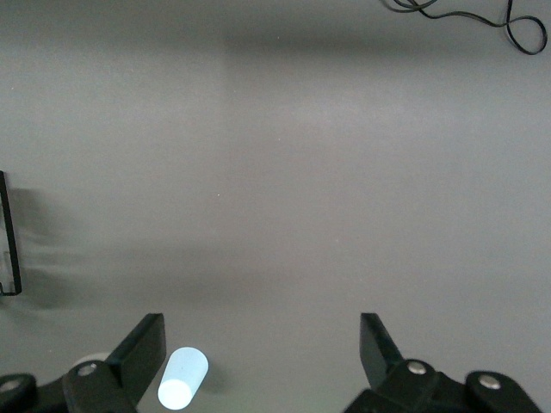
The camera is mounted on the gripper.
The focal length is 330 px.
Quick sanity check: the point at column 351, row 23 more than 20 cm out from the camera? Write 1 for yes and 0 for no. -> 1
The point at column 502, row 396 closer than the point at column 432, row 281? Write 1 for yes and 0 for no. -> 1
So how far is the point at column 465, row 73 from the point at column 122, row 102 in cm? Reply in plain English. -> Best guess: 56.8 cm.
what is distance of the point at column 465, row 73 to the camera
[cm] Reply in plain English. -> 54.1 cm from the camera.
What depth would a depth sensor at the camera report for the point at column 444, row 217 in cm? Reply in plain English. -> About 58.3 cm.
How far is it from the point at column 351, row 23 over to the point at column 444, row 217 in cm? Reply in plain English. -> Estimated: 36.1 cm.
